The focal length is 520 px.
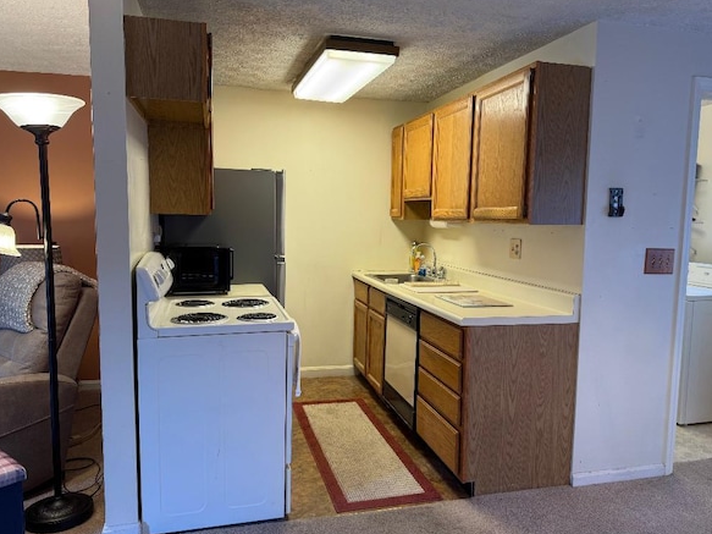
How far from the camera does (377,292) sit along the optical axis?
3744mm

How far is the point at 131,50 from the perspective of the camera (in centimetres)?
202

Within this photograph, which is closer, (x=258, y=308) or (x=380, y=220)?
(x=258, y=308)

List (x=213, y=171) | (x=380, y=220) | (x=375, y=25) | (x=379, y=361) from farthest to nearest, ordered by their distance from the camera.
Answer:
(x=380, y=220), (x=379, y=361), (x=213, y=171), (x=375, y=25)

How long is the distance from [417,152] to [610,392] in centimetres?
206

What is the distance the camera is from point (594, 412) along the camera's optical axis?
2632 millimetres

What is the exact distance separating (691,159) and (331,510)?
2494 mm

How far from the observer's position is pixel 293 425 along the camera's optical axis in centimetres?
340

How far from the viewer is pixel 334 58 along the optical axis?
2869 millimetres

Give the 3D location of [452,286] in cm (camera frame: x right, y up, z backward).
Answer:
(67, -14, -361)

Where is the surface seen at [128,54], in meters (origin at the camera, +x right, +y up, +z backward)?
(-0.88, 0.82, -2.02)

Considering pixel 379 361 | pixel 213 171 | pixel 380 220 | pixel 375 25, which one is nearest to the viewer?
pixel 375 25

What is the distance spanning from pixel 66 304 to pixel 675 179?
10.5ft

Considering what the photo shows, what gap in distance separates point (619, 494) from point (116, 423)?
2.38m

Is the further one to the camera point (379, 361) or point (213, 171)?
point (379, 361)

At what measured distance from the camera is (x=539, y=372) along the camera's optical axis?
8.33 feet

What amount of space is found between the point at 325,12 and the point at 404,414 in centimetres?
229

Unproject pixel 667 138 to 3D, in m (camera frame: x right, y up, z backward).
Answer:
(1.58, 0.65, -2.60)

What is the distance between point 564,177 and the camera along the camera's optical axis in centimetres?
247

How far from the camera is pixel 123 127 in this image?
6.61 feet

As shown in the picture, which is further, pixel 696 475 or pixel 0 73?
pixel 0 73

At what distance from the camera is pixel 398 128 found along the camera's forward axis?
4.16 m

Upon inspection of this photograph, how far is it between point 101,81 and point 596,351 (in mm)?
2532
